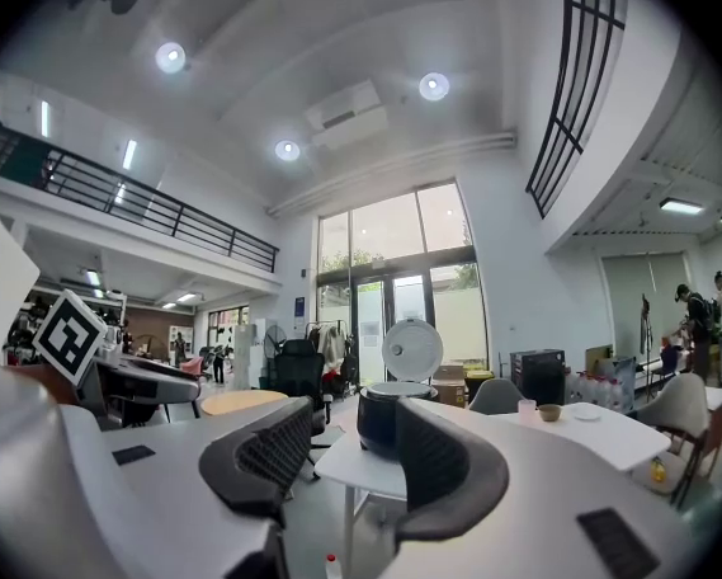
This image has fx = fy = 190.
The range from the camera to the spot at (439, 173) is 4.51 m.
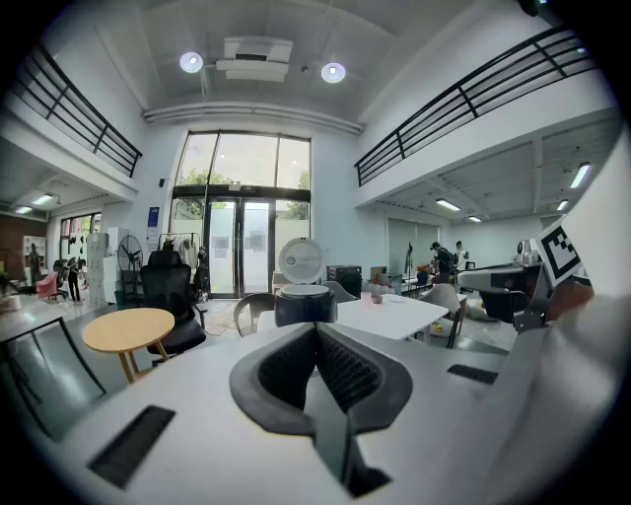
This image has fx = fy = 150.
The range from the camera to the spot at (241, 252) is 3.93 m.
